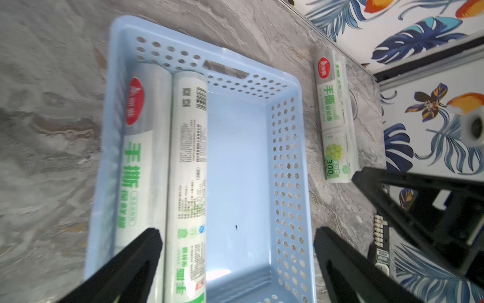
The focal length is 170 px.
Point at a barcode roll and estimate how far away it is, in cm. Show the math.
Location: (185, 242)
Opposite edges: (168, 187), (205, 187)
Size in pixels = 205 − 168 = 37 px
Real size ≈ 4.3 cm
Depth = focal length × real size / size in pixels = 170 × 4.3 / 37 = 19.8 cm
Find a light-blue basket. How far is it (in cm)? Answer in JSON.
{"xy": [259, 239], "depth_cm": 29.1}
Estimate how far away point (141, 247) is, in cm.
8.0
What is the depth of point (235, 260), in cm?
26.3
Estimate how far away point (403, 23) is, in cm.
48.7
